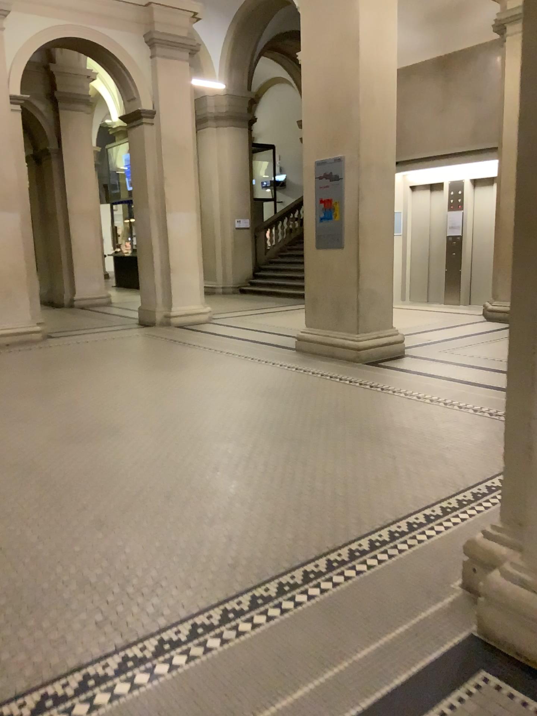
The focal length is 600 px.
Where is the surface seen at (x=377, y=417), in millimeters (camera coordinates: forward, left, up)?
(4223, -782, -472)

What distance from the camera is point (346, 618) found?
2016mm

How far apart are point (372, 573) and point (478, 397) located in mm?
2632

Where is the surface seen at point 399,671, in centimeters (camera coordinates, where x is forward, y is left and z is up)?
(176, -39, -95)

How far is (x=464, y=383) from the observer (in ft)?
16.3

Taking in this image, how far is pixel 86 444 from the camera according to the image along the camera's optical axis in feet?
12.5

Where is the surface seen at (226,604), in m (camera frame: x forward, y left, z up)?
(2.11, 0.14, -0.90)

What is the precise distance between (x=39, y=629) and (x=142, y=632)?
0.35m

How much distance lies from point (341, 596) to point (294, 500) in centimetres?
81

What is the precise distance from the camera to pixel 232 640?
1.92 m

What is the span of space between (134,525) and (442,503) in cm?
144

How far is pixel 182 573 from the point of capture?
2303 millimetres

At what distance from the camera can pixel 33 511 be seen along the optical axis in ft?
9.46

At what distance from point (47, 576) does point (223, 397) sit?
2.63 metres

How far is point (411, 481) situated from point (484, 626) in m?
1.24

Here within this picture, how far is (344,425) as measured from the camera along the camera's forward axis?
4062 millimetres

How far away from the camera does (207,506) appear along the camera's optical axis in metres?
2.88

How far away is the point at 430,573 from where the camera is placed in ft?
7.41
